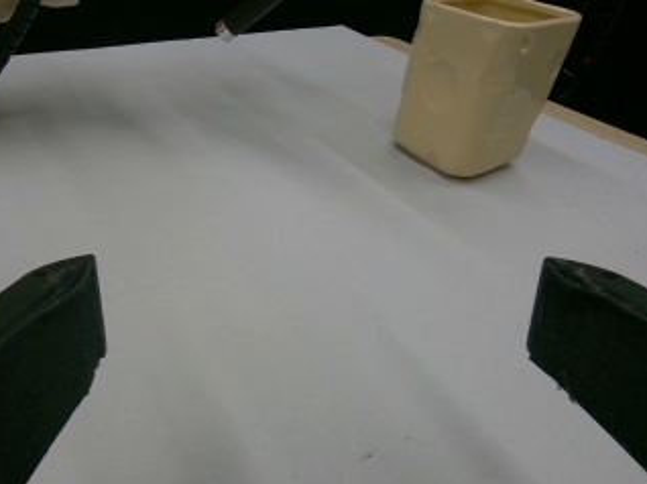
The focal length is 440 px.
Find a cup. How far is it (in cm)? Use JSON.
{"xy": [489, 45], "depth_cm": 26.5}
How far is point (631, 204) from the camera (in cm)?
31.2
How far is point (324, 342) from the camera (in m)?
0.20
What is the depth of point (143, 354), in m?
0.20
